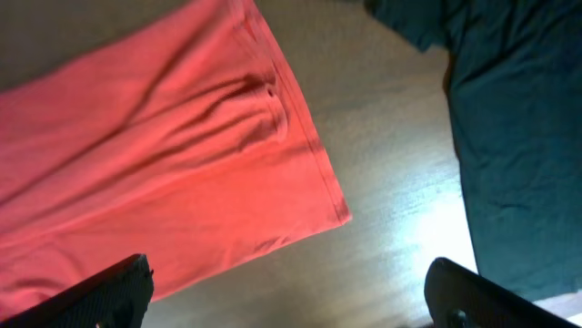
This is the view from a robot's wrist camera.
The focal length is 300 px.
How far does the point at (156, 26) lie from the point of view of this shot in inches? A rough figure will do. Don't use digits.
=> Thirteen inches
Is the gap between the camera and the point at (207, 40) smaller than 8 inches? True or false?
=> False
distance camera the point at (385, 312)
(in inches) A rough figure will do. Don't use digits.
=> Fifteen inches
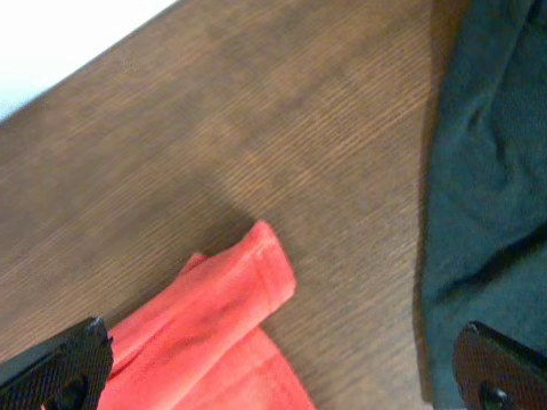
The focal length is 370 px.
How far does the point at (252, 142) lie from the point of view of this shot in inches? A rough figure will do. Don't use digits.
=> Nine inches
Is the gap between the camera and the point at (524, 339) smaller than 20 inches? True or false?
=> True
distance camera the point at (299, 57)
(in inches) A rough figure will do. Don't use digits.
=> Nine inches
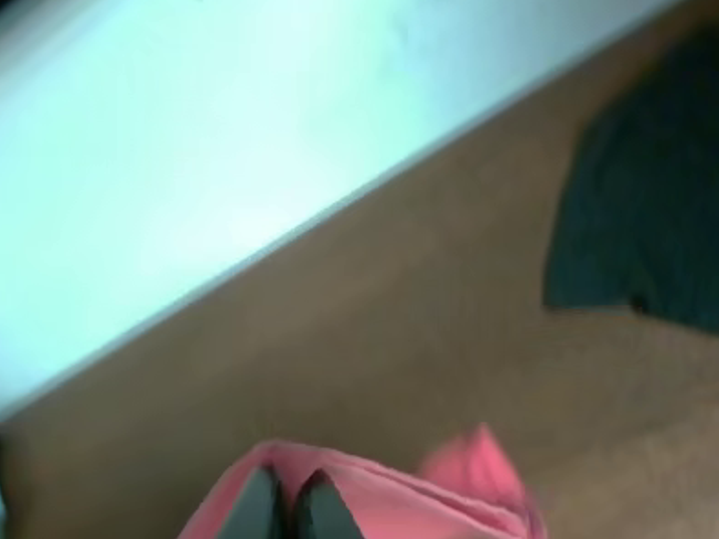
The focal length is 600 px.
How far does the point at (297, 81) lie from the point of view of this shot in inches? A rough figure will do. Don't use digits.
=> Twenty-six inches
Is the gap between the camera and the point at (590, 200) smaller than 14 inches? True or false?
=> False
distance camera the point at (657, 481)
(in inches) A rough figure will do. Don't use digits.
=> Nineteen inches
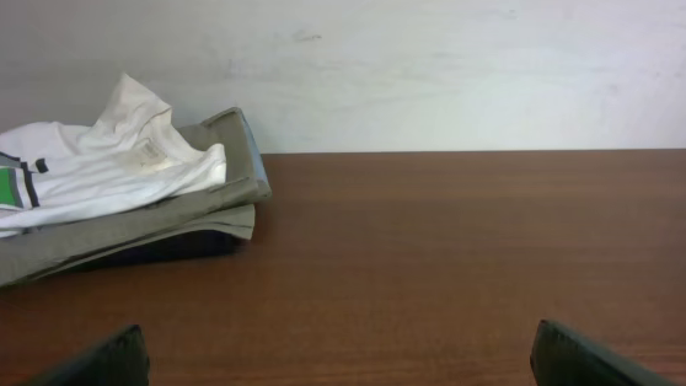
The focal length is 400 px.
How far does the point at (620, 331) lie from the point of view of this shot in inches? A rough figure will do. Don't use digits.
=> Twelve inches
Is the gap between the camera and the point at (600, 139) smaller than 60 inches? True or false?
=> True
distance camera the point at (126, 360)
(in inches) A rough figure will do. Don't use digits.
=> Three inches
